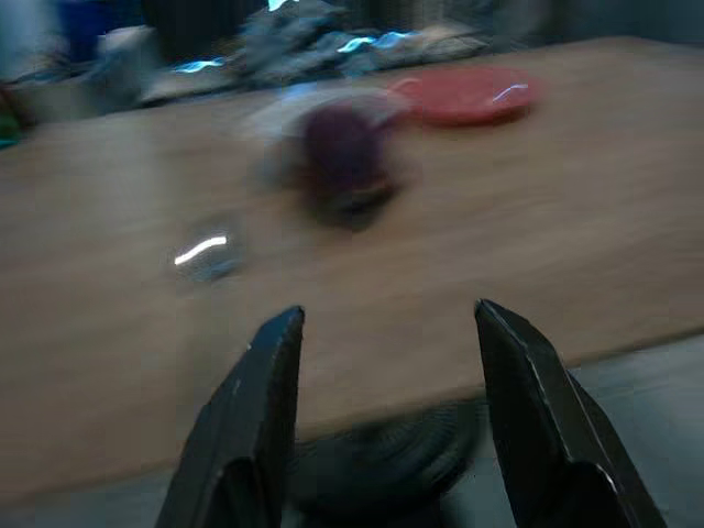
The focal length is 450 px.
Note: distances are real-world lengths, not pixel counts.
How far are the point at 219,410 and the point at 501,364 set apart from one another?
2.08 inches

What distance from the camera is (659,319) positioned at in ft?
0.778

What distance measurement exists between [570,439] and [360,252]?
25.7 cm

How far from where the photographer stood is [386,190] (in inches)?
14.99

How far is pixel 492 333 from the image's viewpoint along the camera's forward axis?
0.096 meters

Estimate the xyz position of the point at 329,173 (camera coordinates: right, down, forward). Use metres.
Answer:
(-0.020, -0.070, 0.353)

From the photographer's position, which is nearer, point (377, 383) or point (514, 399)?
point (514, 399)

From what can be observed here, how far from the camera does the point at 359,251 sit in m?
0.321

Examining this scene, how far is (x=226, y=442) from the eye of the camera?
0.066 m

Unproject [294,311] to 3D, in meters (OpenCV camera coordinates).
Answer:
(-0.014, 0.012, 0.104)

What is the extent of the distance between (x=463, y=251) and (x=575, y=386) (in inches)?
9.34

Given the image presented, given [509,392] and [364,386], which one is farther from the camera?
[364,386]

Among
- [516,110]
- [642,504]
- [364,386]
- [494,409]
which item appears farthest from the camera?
[516,110]

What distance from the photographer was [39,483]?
20.5 cm

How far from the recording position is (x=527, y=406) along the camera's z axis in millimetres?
75

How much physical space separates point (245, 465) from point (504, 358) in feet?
0.166

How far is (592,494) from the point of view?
2.51 inches

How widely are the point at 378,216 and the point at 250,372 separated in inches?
11.19

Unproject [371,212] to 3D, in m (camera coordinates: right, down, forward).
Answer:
(0.013, -0.039, 0.361)

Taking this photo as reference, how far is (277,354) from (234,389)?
11mm

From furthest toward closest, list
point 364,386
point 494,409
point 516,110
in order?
1. point 516,110
2. point 364,386
3. point 494,409

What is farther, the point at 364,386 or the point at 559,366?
the point at 364,386

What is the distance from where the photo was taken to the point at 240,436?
0.219 ft
